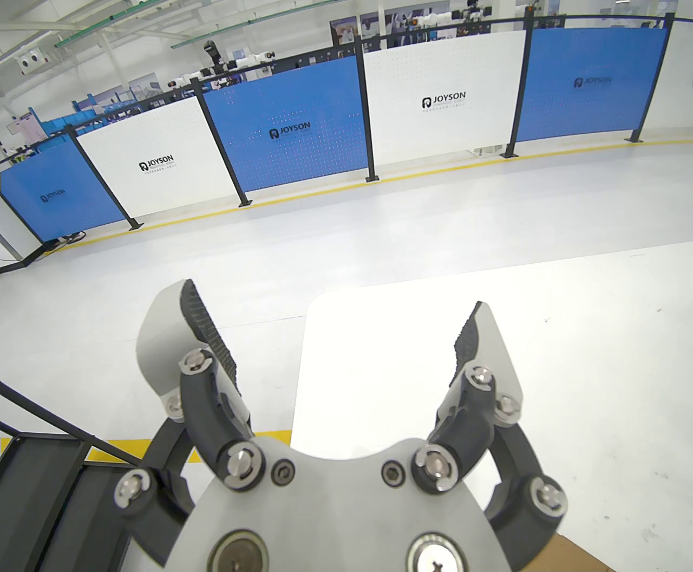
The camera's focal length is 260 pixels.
Q: Would pixel column 229, row 440 be farther from the viewpoint than pixel column 305, row 129?
A: No
Q: For this image, is pixel column 355, row 312 less than 0.68 m away from the camera?
A: Yes
Q: distance from camera to pixel column 575, row 201 in m? Reply in plain English.
A: 1.77 m from the camera.
Q: What's the distance to pixel column 295, row 36 from the camera position in m? Reply in plain English.
A: Maybe 3.66 m.
Q: what is distance of pixel column 74, row 80 to the camera
Measure in m. Reply in plain English.
A: The camera is 3.24 m from pixel column 74, row 80.
